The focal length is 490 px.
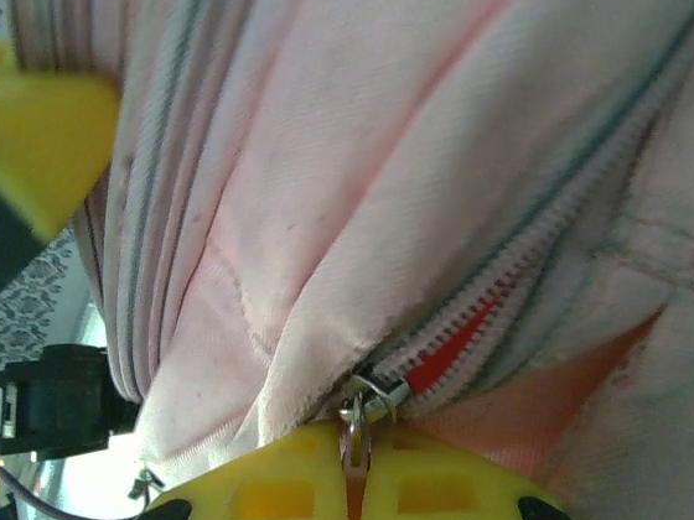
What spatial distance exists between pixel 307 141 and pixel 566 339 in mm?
52

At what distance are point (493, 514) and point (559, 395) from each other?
2.9 cm

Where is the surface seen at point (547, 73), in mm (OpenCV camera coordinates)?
(25, -23, 61)

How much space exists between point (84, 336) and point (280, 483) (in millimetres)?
723

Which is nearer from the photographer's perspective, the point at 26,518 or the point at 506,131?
the point at 506,131

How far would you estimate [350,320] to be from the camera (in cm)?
7.5

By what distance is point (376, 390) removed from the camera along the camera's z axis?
0.08 meters

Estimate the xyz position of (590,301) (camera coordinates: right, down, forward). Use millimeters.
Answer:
(37, 6, 73)

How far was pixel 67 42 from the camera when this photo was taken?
111 millimetres

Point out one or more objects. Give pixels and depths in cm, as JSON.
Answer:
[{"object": "partly opened zip", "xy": [528, 285], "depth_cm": 7.3}]

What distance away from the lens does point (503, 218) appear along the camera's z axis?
0.07 meters

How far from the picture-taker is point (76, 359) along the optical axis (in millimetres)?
388

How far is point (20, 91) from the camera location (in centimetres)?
10.3

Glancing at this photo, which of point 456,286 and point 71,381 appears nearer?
point 456,286

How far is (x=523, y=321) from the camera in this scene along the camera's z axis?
7.6 centimetres

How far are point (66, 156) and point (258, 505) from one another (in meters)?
0.09

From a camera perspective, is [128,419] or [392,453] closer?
[392,453]

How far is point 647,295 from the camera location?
7.1 centimetres
